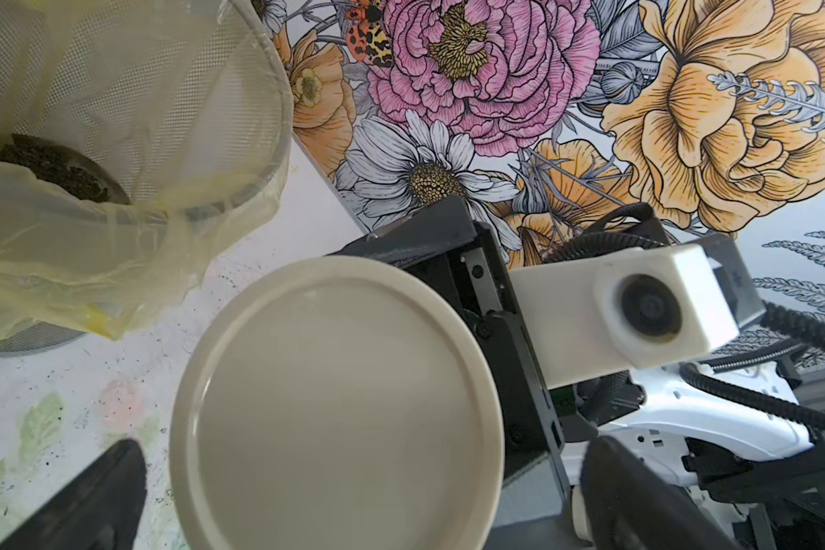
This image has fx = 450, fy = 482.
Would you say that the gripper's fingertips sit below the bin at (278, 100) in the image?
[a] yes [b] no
a
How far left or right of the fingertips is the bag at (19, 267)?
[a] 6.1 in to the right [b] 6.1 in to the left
b
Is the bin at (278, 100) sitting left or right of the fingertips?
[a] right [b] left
b
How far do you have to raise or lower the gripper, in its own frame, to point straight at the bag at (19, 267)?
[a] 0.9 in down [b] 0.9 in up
a
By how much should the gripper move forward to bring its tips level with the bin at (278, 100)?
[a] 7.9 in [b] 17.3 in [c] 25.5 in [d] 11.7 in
d
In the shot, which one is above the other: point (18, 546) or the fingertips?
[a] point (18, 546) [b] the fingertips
b
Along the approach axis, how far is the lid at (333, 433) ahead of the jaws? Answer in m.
0.012 m.
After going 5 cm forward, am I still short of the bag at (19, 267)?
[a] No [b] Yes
b
